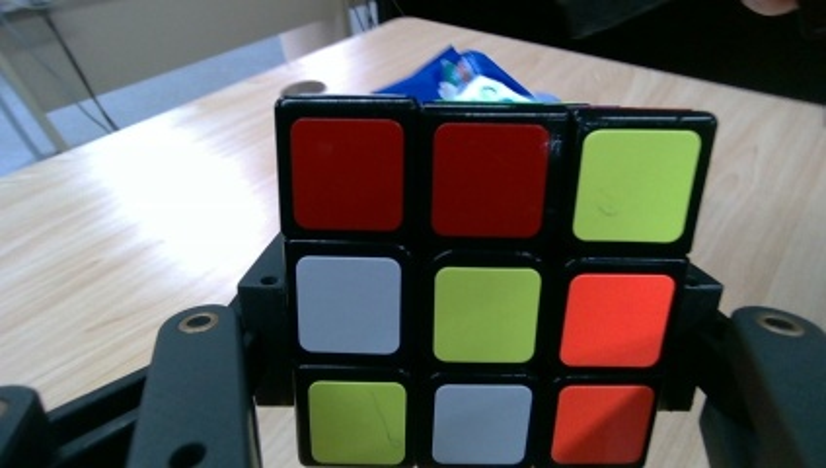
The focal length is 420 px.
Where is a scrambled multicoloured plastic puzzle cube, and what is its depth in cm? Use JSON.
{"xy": [489, 221], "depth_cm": 6.5}
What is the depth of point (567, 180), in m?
0.063
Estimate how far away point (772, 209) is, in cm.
27.6
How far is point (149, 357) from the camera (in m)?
0.224
